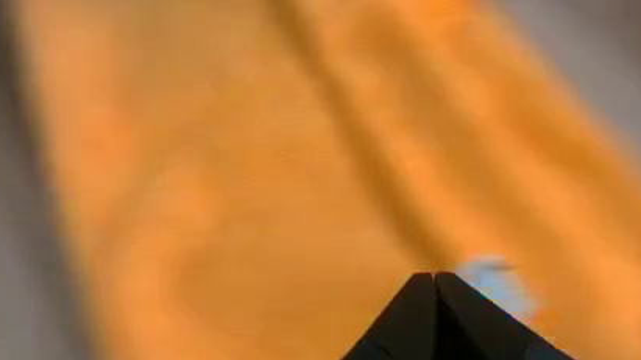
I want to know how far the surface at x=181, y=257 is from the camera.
The surface at x=181, y=257 appears at a camera distance of 185 millimeters.
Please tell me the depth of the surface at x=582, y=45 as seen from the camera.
The surface at x=582, y=45 has a depth from the camera of 204 millimeters.
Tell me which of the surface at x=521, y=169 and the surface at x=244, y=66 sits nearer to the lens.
In the depth comparison of the surface at x=521, y=169 and the surface at x=244, y=66, the closer one is the surface at x=521, y=169.
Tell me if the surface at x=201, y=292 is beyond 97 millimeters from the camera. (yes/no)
yes
